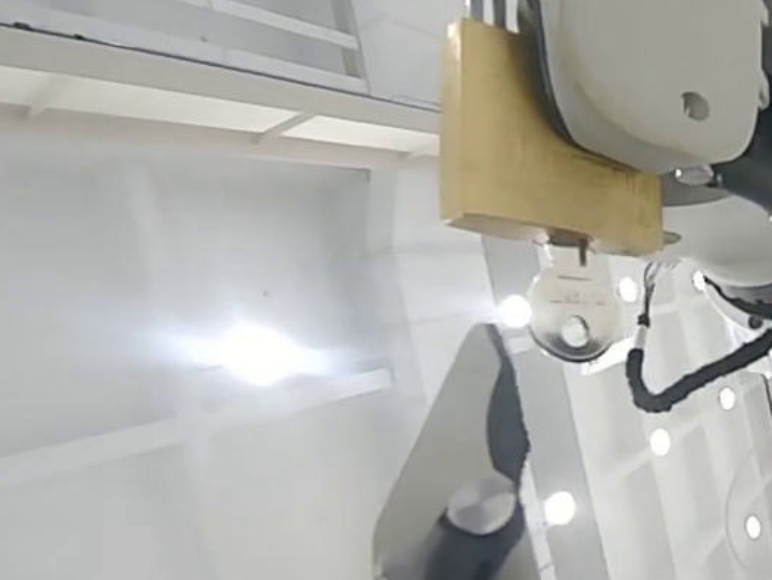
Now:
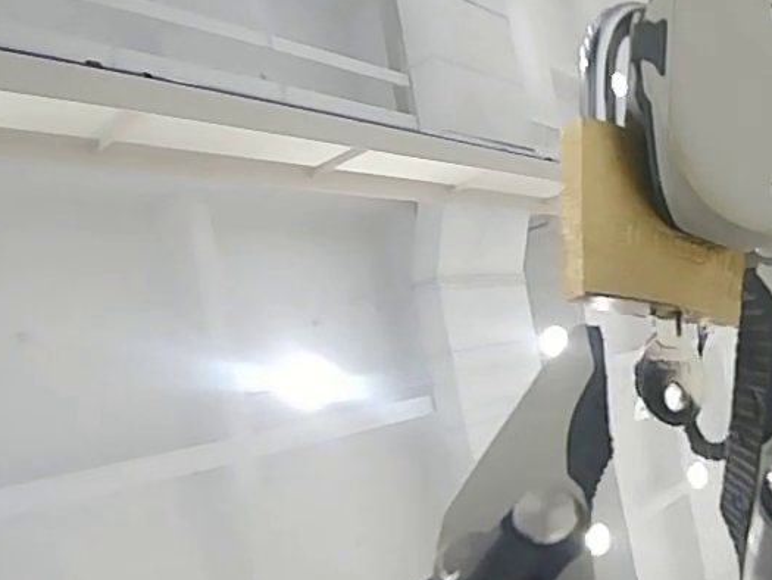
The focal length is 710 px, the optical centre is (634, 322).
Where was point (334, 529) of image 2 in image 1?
[294, 504]
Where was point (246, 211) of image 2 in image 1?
[190, 180]
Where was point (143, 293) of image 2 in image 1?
[84, 267]
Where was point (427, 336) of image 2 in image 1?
[384, 307]
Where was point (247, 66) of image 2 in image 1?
[187, 28]
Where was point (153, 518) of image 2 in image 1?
[105, 499]
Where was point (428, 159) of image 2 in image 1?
[380, 125]
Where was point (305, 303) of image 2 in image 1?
[256, 275]
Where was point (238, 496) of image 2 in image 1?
[193, 474]
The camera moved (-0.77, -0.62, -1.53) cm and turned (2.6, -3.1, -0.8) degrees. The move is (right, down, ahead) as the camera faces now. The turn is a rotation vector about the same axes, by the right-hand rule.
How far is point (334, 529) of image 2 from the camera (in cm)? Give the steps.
In image 1: (294, 504)
Lens distortion: too large to triangulate
Depth ≈ 379.1 cm
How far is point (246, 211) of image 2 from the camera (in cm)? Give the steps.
In image 1: (190, 180)
Lens distortion: too large to triangulate
Depth ≈ 367.5 cm
